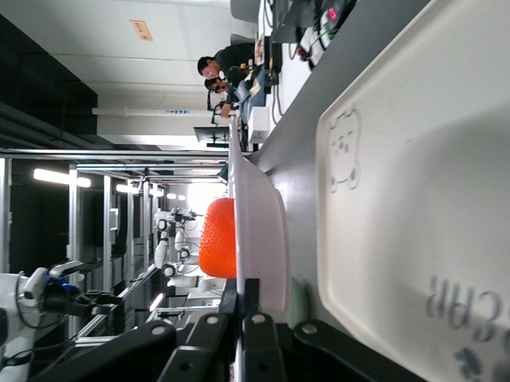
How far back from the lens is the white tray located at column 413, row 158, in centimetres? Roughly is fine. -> 23 centimeters
